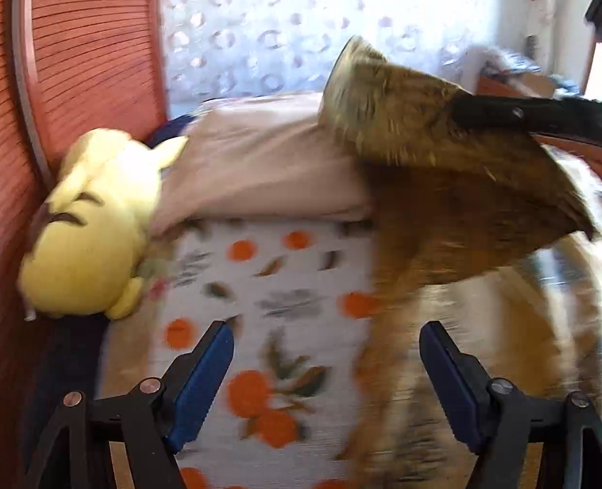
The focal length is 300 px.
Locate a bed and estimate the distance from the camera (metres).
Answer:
(256, 313), 0.168 metres

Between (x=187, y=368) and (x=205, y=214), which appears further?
(x=205, y=214)

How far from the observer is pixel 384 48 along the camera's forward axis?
165.9cm

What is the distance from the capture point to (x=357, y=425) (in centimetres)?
12.2

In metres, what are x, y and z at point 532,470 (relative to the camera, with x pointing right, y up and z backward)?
(0.113, -0.114, -0.082)

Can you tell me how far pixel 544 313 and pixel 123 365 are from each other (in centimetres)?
51.1

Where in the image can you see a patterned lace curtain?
[285,9]

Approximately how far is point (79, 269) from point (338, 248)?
374 mm

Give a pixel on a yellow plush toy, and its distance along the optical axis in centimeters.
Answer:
[87,236], 35.8 centimeters

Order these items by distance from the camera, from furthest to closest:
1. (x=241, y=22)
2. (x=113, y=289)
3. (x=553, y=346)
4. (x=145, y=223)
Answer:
1. (x=241, y=22)
2. (x=145, y=223)
3. (x=113, y=289)
4. (x=553, y=346)

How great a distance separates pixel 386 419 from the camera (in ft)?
0.379

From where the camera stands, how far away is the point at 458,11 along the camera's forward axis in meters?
1.400

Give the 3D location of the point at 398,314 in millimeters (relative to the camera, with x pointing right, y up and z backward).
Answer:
(54, -39, -158)

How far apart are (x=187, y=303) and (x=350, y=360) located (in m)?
0.101

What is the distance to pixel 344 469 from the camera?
0.105m

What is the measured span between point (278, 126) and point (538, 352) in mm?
274

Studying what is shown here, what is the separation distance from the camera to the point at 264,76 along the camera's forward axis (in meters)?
1.763

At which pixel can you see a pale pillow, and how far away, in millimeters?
(260, 167), 230 millimeters

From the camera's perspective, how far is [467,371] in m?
0.073

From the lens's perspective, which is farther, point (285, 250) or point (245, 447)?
point (285, 250)

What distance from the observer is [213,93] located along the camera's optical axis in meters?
1.811
